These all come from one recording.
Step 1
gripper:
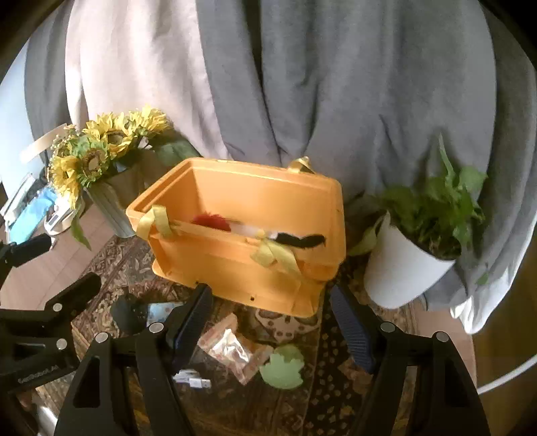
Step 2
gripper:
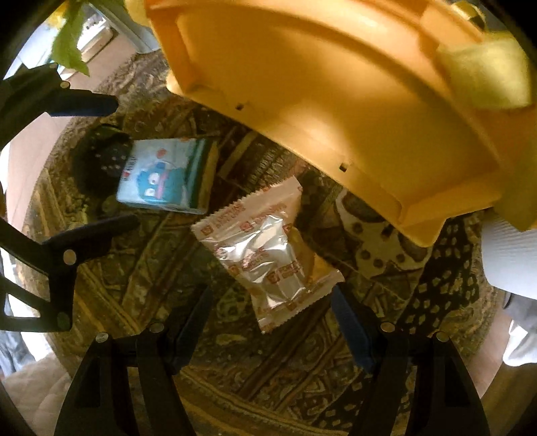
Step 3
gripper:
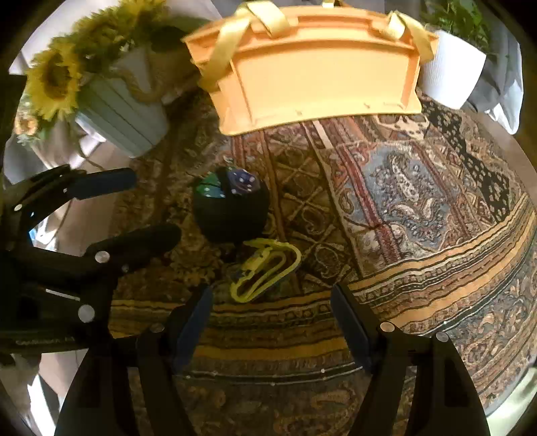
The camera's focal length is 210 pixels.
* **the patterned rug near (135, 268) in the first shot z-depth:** 33.5 centimetres.
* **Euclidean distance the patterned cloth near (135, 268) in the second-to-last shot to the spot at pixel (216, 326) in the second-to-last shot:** 8.3 centimetres.
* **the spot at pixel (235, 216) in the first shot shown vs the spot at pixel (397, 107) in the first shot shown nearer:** The spot at pixel (397, 107) in the first shot shown.
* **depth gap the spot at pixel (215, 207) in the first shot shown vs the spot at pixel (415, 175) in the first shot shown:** 11.7 centimetres.
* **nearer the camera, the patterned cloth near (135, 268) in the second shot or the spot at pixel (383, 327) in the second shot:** The spot at pixel (383, 327) in the second shot.
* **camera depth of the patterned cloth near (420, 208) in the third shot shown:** 16.4 centimetres.
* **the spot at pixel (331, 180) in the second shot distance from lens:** 15.3 centimetres.
